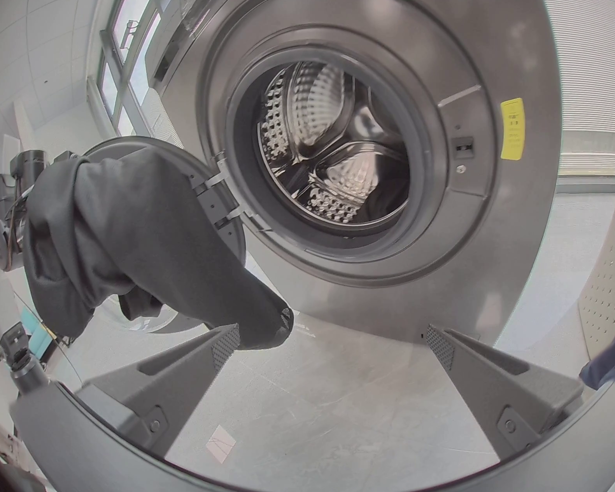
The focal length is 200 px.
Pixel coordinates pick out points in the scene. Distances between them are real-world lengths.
The Euclidean distance from the spot at (397, 379) to the spot at (453, 274) measures 32.2 centimetres.
The spot at (364, 256) appears at a camera distance of 31.2 centimetres.
The Euclidean distance from the spot at (361, 90) to the spot at (417, 49) measures 32.3 centimetres.
The spot at (417, 49) sits 10.6 centimetres from the camera.
Weighing the spot at (485, 90) against the spot at (397, 379) for camera distance, the nearer is the spot at (485, 90).
The distance from the camera to the spot at (361, 90) is 36.6 centimetres.
The spot at (453, 274) appears at a camera distance of 24.1 centimetres.
